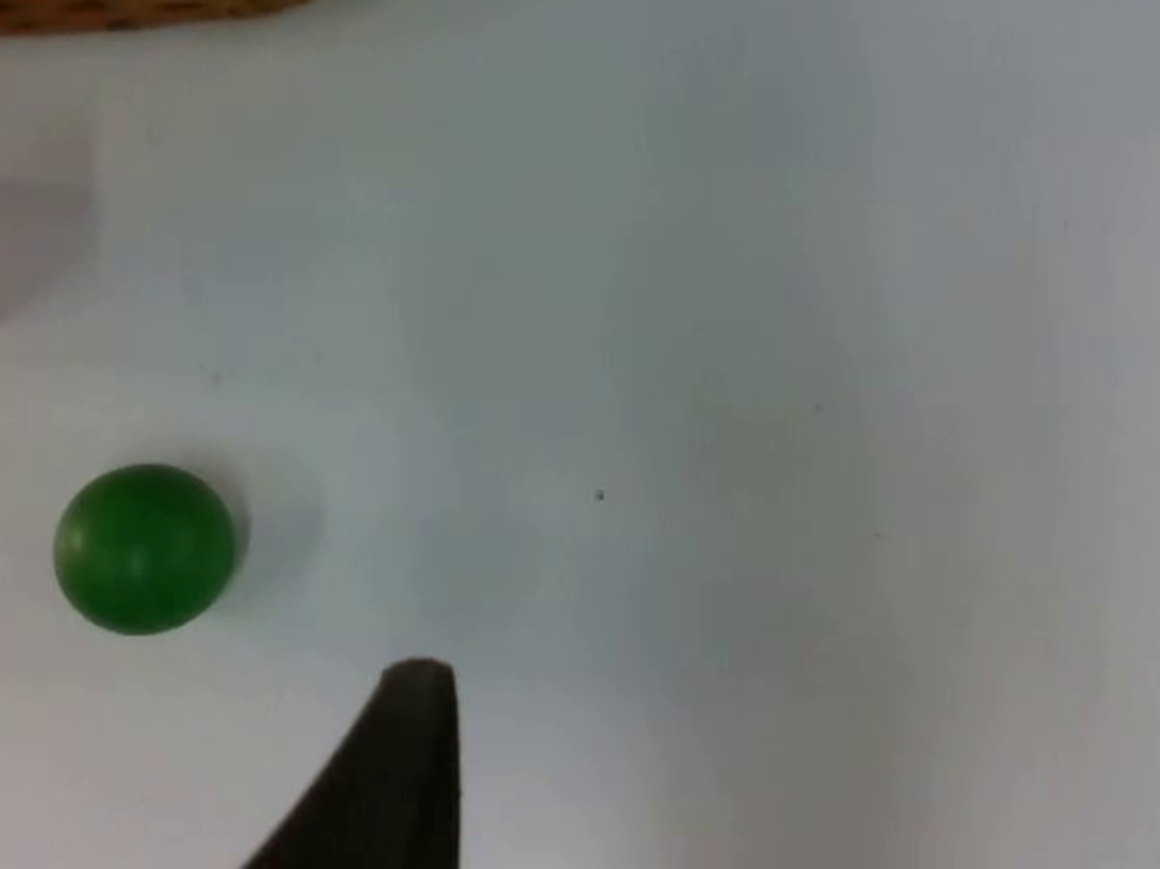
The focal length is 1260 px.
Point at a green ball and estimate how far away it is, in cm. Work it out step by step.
Location: (148, 541)
Edge pixels: (55, 549), (235, 549)
Size in the image = 235 - 55 = 180 px
True size ≈ 4.4 cm
Distance = focal length × true size / size in the image = 1260 × 4.4 / 180 = 30.8 cm
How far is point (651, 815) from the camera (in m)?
0.33
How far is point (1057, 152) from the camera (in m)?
0.36
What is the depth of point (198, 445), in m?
0.36
